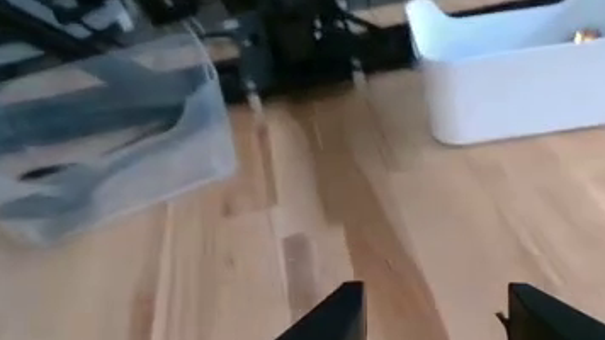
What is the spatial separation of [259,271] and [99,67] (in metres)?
0.28

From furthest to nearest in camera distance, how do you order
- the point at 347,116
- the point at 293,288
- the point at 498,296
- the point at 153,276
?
the point at 347,116
the point at 153,276
the point at 293,288
the point at 498,296

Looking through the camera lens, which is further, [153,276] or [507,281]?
[153,276]

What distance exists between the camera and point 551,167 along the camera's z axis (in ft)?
1.32

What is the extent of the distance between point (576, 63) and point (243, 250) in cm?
28.1

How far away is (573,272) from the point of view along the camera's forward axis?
31.7 cm

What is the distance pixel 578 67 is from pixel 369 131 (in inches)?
7.24

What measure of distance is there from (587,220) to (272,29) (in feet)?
1.16

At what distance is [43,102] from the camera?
0.55 metres

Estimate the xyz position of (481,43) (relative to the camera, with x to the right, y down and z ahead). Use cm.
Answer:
(16.9, -11.9, 50.7)

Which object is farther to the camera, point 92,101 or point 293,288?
point 92,101

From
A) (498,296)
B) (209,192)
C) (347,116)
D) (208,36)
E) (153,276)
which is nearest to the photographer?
(498,296)

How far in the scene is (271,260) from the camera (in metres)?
0.39

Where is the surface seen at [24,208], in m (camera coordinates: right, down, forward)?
(-0.203, 0.030, 0.444)

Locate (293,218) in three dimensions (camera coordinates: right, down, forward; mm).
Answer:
(-5, 37, 420)

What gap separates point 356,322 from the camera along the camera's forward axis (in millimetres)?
85

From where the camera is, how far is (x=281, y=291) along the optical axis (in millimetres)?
361

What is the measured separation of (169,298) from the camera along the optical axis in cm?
37.9

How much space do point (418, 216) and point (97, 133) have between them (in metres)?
0.33

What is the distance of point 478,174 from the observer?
41.4 centimetres

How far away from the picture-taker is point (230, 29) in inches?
28.23

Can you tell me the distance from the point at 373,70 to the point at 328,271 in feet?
0.91

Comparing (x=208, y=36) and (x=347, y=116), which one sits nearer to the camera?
(x=347, y=116)
